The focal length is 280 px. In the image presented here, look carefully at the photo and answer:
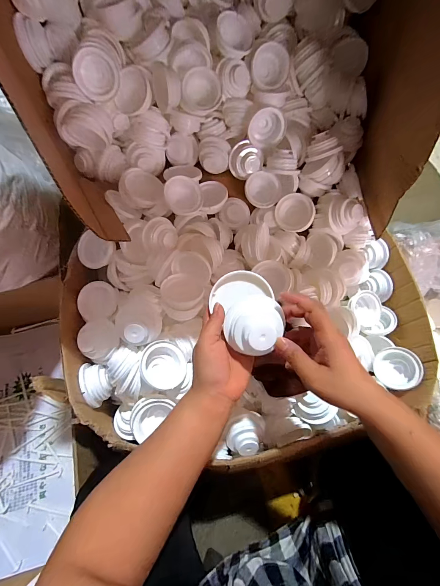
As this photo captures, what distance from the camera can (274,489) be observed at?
711 mm

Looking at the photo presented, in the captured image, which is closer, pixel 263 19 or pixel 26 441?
pixel 263 19

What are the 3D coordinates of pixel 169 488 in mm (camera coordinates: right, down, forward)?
(-51, 196, 281)

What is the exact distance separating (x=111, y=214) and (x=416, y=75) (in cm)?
49.9

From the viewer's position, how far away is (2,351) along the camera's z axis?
772 mm

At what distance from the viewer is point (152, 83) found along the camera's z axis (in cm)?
51.5

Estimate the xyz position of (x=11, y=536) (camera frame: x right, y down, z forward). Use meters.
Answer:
(-0.462, 0.538, 0.618)

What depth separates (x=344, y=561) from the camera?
0.382 metres

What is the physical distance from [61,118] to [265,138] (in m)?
0.369

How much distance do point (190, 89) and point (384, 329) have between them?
0.611 m

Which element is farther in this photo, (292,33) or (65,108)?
(292,33)

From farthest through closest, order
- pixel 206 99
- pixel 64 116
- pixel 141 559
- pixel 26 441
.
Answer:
pixel 26 441
pixel 206 99
pixel 64 116
pixel 141 559

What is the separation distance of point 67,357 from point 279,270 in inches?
14.86

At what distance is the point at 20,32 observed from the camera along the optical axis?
0.428 m

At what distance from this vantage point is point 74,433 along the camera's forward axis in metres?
0.518

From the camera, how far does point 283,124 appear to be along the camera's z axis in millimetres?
529

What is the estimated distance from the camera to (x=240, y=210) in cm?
57.1

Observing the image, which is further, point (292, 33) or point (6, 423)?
point (6, 423)

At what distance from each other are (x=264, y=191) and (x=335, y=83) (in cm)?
23.0

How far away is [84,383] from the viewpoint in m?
0.446

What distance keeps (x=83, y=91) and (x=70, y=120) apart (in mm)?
55

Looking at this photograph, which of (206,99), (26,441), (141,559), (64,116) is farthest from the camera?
(26,441)

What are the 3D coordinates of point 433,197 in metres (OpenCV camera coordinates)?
(1.044, -0.466, 1.365)
